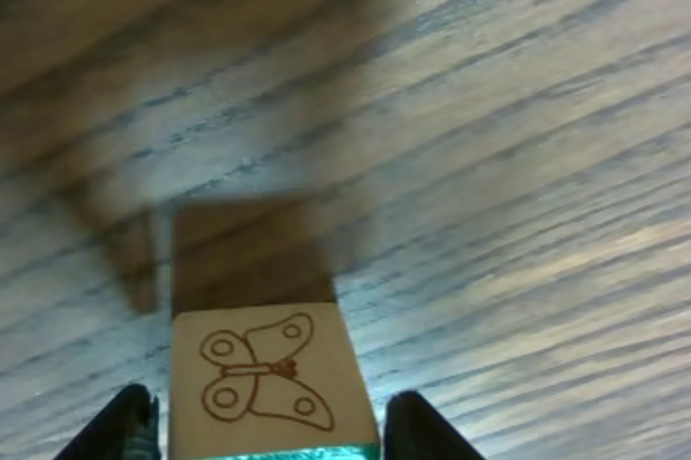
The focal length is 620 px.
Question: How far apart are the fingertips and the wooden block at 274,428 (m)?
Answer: 0.005 m

